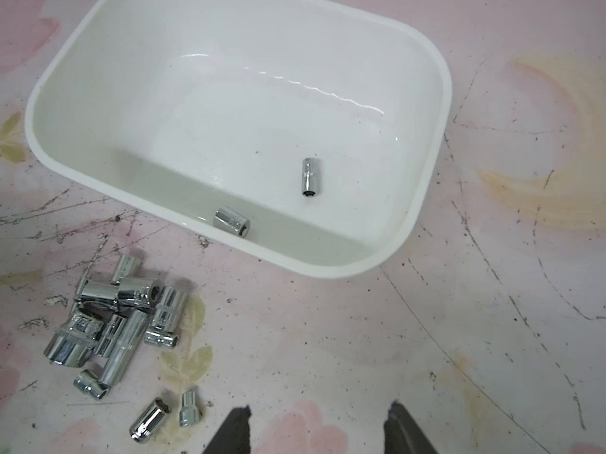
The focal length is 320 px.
Query: Is the small chrome socket seen at <224, 216> within 3 centimeters of the gripper's line of approach? Yes or no?
Result: No
Query: how far should the hand go to the side and up or down to be in front of the white rounded-rectangular plastic storage box seen at <215, 77>
Result: Move the gripper 9 centimeters to the left and 8 centimeters up.
Query: Forward gap along the gripper's axis between gripper tips and the white rounded-rectangular plastic storage box seen at <215, 77>?
Result: I'd say 25 centimeters.
Query: Is the small chrome socket seen at <224, 216> still farther away than 30 centimeters along the line the tool tip is pointing? Yes or no?
Result: No
